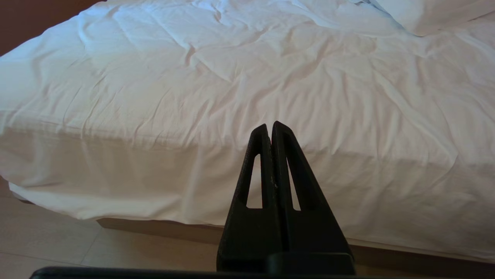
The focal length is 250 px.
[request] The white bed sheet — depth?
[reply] 0.474 meters
